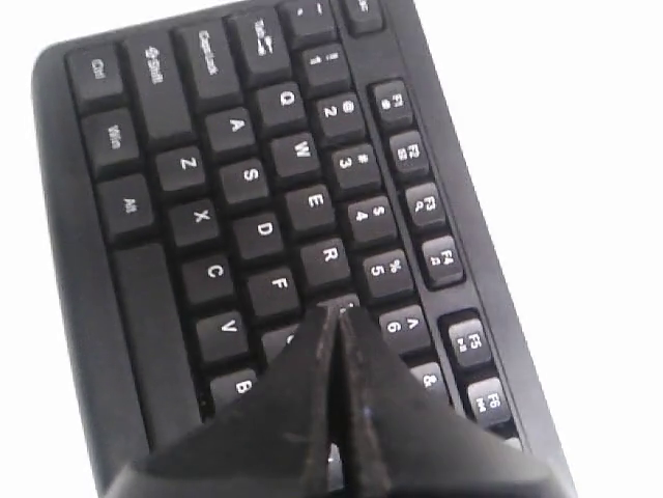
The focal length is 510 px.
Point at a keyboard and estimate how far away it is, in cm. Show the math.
Pixel: (254, 165)
Edge pixels: (61, 301), (486, 227)
Apparent span = sqrt((486 - 61)^2 + (301 - 227)^2) = 431 px
Physical span: about 14.4 cm
Distance = focal length * physical span / apparent span = 510 * 14.4 / 431 = 17.0 cm
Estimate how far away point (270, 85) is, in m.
0.179
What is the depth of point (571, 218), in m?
0.197
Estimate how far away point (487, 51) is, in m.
0.206
